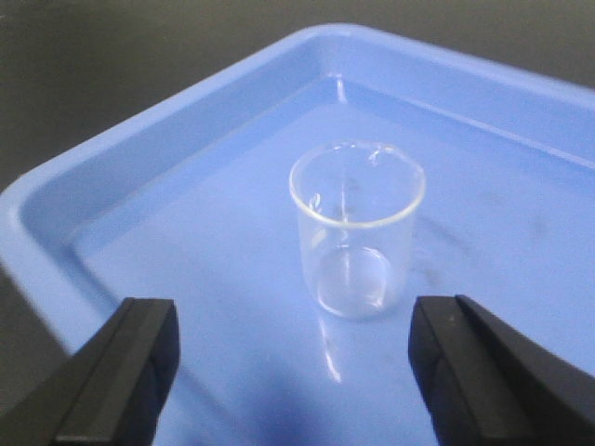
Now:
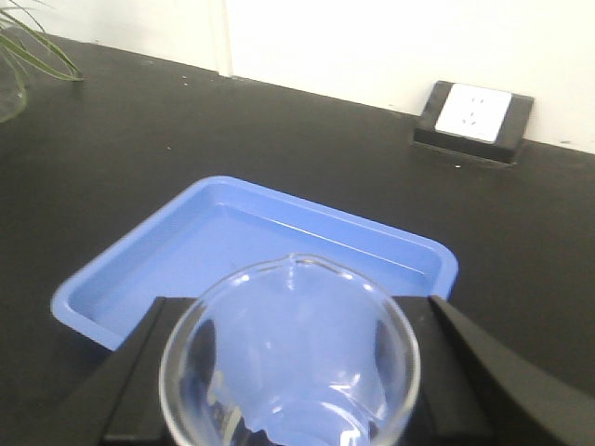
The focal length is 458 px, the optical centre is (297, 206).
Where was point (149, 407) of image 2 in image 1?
on the gripper
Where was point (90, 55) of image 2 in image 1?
out of view
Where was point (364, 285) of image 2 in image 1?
moved
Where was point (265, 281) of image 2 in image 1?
moved
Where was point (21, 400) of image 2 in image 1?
out of view
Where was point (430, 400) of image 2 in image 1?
on the gripper
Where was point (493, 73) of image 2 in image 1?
out of view
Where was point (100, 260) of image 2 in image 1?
[103, 140]
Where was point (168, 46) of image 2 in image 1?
out of view
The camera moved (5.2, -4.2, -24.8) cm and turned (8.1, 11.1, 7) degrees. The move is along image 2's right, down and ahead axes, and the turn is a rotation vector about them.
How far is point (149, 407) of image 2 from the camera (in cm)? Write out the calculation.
Same point in image 1: it moves with the camera, so can't triangulate
Estimated depth ≈ 7.8 cm
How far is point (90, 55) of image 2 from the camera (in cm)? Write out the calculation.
Same point in image 1: out of view, so can't triangulate
Estimated depth ≈ 106.5 cm
